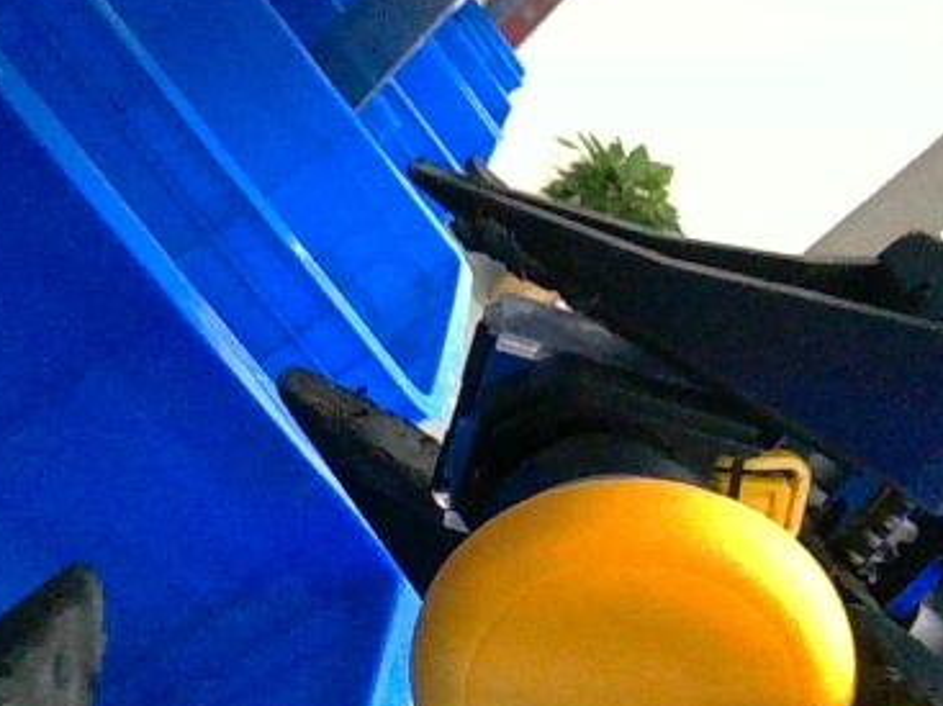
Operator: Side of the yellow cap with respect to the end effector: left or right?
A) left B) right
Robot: B
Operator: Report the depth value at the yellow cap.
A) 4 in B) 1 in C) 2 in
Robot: A
